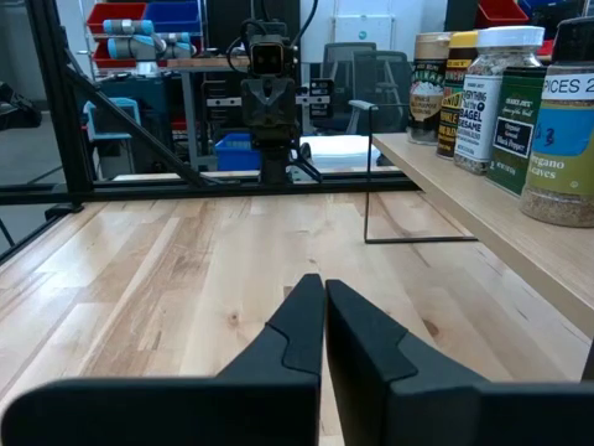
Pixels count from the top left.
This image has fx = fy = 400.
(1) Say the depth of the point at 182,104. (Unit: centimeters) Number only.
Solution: 282.9
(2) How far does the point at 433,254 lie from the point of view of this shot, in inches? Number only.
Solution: 20.5
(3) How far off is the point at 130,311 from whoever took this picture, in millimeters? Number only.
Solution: 408
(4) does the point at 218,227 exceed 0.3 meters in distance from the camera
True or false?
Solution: True
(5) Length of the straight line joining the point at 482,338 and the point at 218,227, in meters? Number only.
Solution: 0.394
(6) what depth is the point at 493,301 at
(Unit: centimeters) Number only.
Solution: 41.7
